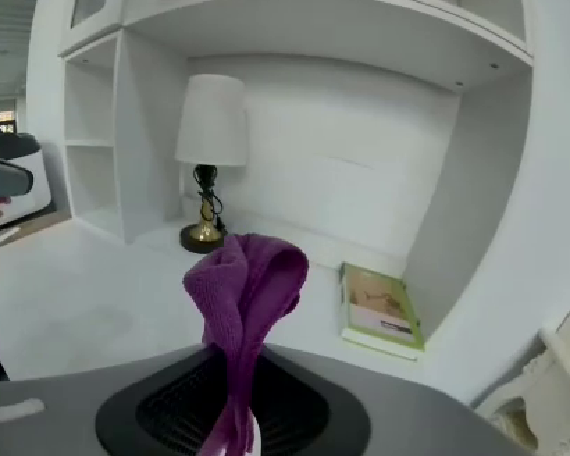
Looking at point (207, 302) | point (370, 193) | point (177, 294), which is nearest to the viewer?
point (207, 302)

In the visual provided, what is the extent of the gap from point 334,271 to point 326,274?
0.114 feet

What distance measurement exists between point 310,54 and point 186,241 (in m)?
0.525

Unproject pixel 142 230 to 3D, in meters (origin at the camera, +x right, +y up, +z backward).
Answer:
(-0.378, -0.002, -0.480)

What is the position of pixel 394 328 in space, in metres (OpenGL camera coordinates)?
(0.210, -0.183, -0.361)

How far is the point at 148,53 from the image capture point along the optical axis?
33.2cm

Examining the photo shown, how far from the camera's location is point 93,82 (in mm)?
397

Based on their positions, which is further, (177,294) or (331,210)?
(331,210)

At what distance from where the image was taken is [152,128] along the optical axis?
42.5 centimetres

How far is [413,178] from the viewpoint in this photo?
47.9 centimetres

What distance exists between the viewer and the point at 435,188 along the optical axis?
18.49 inches

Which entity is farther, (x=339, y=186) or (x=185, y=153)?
(x=339, y=186)

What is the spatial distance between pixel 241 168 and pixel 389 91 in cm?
41.5

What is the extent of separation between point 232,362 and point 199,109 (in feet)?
1.353

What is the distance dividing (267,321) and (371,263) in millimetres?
513

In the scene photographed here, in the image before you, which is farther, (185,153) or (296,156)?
(296,156)

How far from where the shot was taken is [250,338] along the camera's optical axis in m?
0.090

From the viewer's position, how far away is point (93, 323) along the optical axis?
229 mm

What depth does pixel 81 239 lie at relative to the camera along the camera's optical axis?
0.397 metres

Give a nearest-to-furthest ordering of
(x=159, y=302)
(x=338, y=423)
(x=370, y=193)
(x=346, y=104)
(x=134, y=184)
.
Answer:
(x=338, y=423), (x=159, y=302), (x=134, y=184), (x=346, y=104), (x=370, y=193)

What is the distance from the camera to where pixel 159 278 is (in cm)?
36.8

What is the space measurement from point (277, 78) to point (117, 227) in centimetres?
58.4

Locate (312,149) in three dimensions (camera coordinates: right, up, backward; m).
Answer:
(0.069, 0.192, -0.510)
